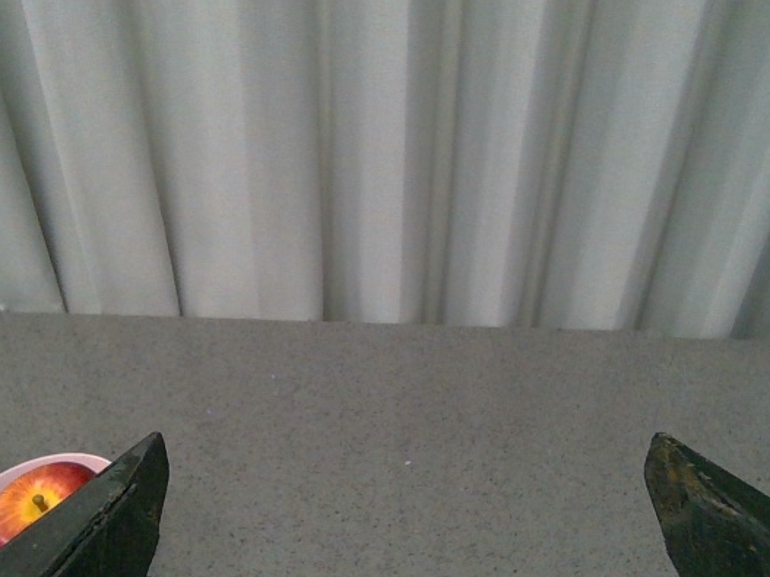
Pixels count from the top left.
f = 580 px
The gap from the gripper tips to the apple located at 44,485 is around 34 cm.
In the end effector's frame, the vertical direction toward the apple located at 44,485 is down.
